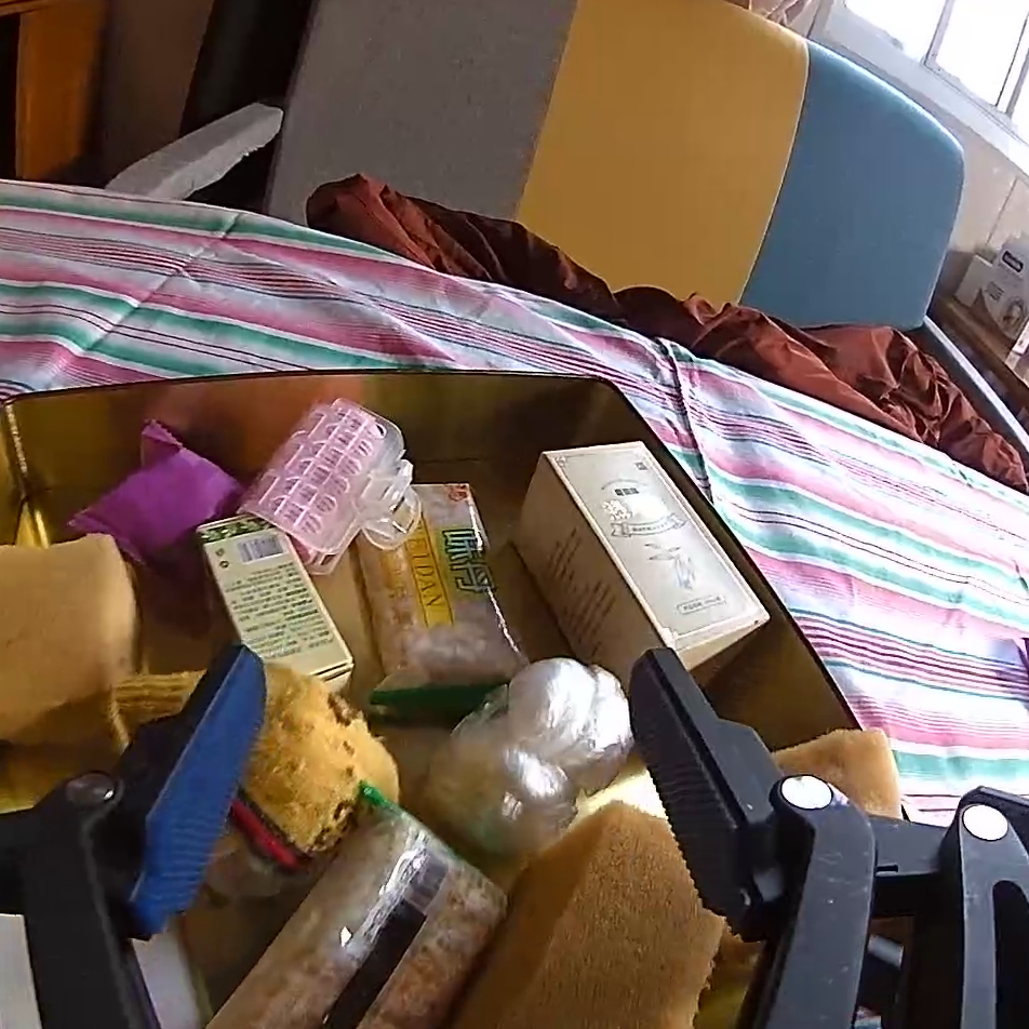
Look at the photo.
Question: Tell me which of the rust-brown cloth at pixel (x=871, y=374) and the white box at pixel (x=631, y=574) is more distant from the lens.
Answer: The rust-brown cloth.

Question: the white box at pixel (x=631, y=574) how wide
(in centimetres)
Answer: 6.7 centimeters.

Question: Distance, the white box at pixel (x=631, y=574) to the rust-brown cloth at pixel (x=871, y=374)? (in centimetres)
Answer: 58.5 centimeters.

